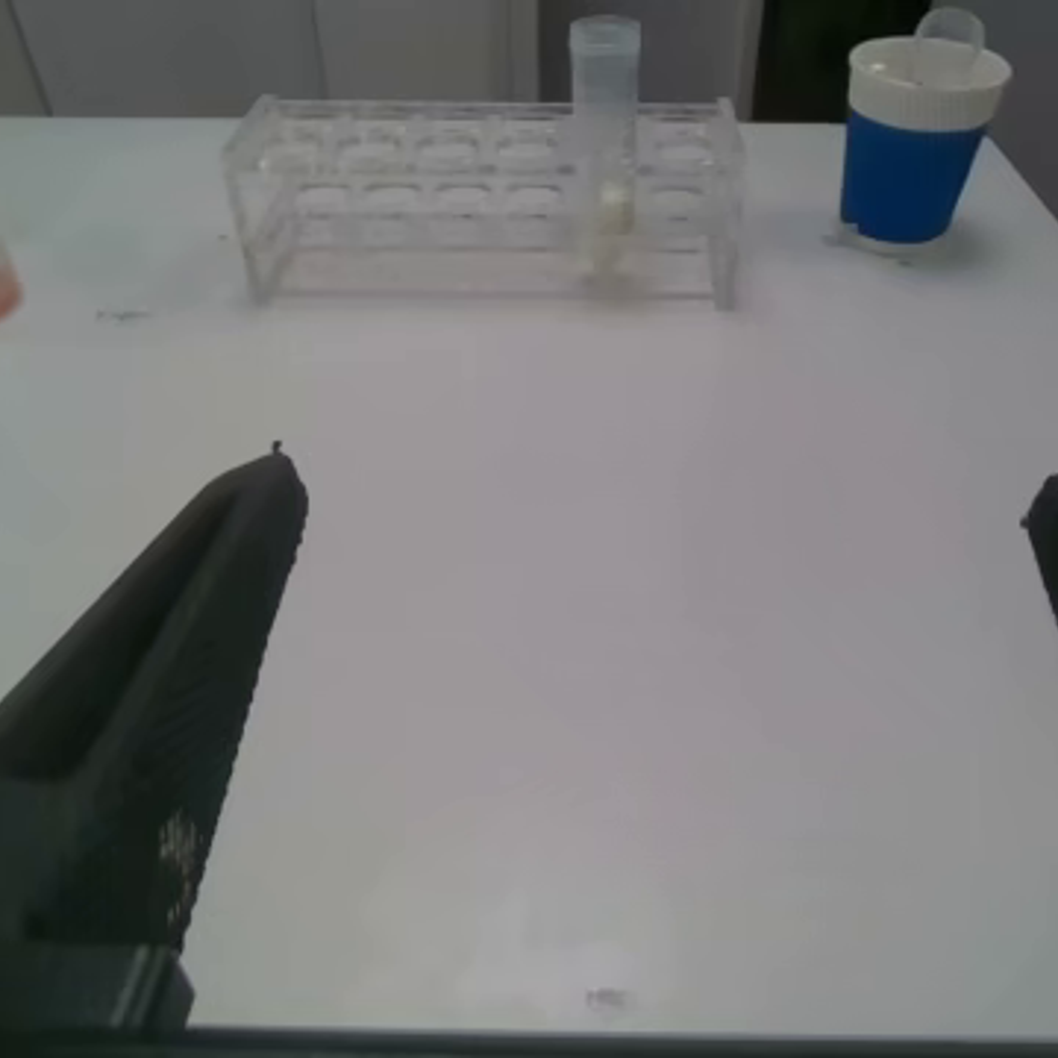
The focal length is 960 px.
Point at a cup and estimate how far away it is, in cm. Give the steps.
Position in the image: (930, 77)
Opposite edges: (850, 108), (970, 157)
Apparent span = sqrt((970 - 850)^2 + (157 - 108)^2) = 130 px
True span ≈ 6.5 cm
Depth = focal length * true span / apparent span = 960 * 6.5 / 130 = 48.0 cm
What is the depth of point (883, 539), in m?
0.35
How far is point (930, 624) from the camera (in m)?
0.32
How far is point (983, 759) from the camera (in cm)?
28.4
